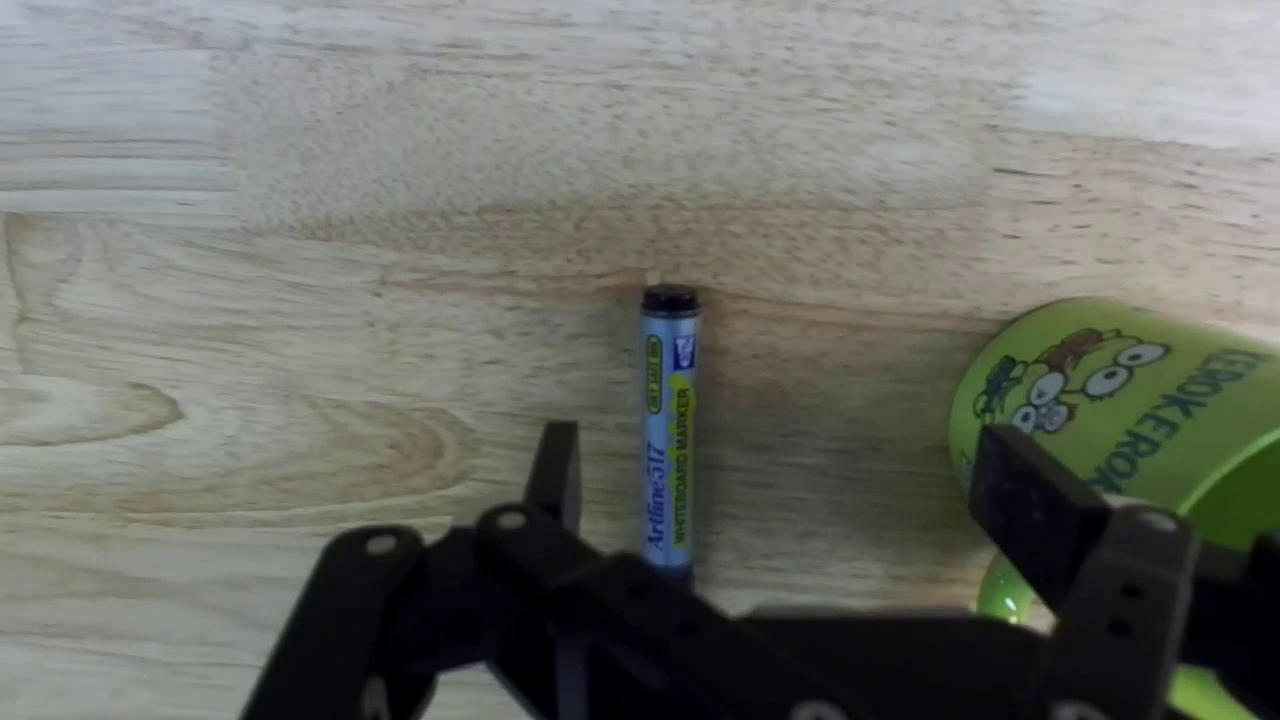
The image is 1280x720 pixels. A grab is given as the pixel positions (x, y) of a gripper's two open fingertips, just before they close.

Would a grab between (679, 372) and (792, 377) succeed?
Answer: No

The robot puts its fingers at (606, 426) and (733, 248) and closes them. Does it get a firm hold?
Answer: No

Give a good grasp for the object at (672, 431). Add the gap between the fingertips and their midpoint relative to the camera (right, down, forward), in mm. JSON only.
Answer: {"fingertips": [[605, 426], [723, 426]], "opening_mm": 38, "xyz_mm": [7, 20, 237]}

